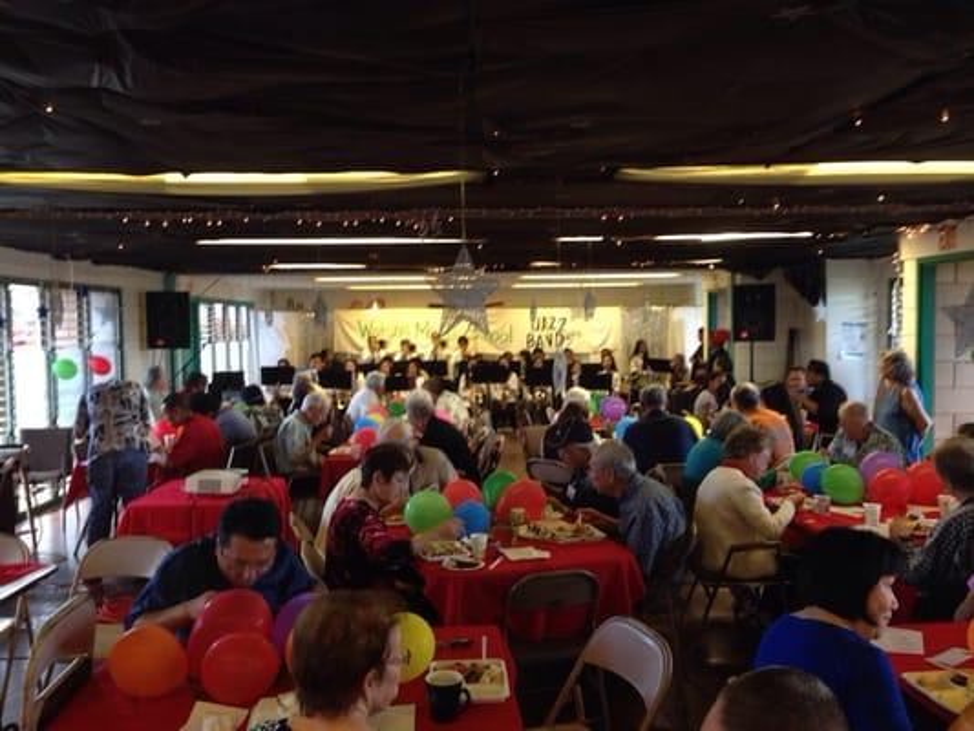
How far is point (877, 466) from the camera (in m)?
4.793
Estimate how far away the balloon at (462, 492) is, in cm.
428.5
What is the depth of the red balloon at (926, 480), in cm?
446.1
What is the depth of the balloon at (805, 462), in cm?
518.8
